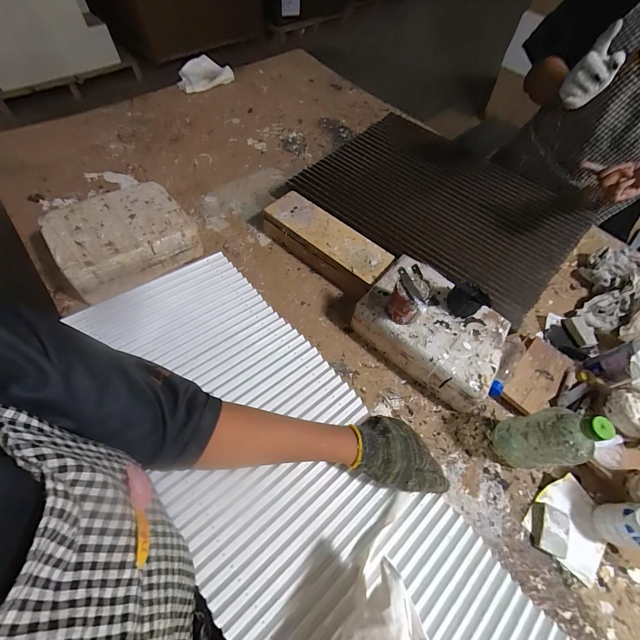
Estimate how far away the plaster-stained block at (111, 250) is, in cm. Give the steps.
Edges: (56, 265), (184, 211)
Real span ≈ 28.3 cm
Apparent span = sqrt((184 - 56)^2 + (265 - 211)^2) = 139 px
Focal length ≈ 300 px
Distance from the camera = focal length * real span / apparent span = 300 * 28.3 / 139 = 61.1 cm
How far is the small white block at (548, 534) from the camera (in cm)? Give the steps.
Edges: (551, 505), (551, 556)
Real span ≈ 8.0 cm
Apparent span = 556 - 505 = 51 px
Distance from the camera = focal length * real span / apparent span = 300 * 8.0 / 51 = 47.1 cm
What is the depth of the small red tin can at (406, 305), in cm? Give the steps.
Edges: (399, 279), (399, 324)
Real span ≈ 8.1 cm
Apparent span = 324 - 279 = 45 px
Distance from the camera = focal length * real span / apparent span = 300 * 8.1 / 45 = 54.0 cm
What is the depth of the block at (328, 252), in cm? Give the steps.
Edges: (267, 206), (376, 279)
Real span ≈ 30.5 cm
Apparent span = sqrt((376 - 267)^2 + (279 - 206)^2) = 131 px
Distance from the camera = focal length * real span / apparent span = 300 * 30.5 / 131 = 69.8 cm
